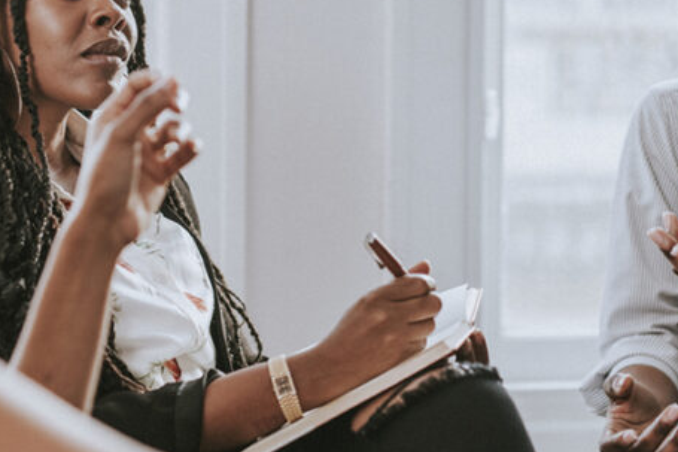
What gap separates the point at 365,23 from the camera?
2.20 m

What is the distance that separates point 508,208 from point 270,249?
520 mm

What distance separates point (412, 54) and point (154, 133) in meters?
1.03

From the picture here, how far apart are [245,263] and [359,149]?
11.4 inches

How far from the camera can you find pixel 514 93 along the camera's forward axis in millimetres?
2427

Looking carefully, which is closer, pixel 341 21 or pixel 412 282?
pixel 412 282

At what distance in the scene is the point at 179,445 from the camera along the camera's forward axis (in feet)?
4.66

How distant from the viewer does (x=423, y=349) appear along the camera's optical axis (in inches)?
57.2

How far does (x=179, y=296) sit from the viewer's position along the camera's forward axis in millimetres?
1581

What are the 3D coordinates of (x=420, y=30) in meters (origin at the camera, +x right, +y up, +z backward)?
(0.15, 0.35, -2.19)

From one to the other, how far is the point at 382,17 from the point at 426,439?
1046 millimetres

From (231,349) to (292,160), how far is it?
60 cm

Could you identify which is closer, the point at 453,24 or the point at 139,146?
the point at 139,146

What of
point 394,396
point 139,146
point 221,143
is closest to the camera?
point 139,146

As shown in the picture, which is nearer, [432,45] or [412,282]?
[412,282]

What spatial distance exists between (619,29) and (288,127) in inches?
29.0

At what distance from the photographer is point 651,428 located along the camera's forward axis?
1.53m

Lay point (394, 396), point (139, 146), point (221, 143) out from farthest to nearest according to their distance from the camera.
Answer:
point (221, 143), point (394, 396), point (139, 146)

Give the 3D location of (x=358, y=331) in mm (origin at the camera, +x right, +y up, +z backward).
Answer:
(24, -126, -1470)

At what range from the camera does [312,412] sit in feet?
4.70

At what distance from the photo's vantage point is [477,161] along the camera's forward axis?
2.25 metres

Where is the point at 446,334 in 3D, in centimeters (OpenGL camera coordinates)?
(13, -13, -147)

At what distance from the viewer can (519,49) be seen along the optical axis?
243 cm
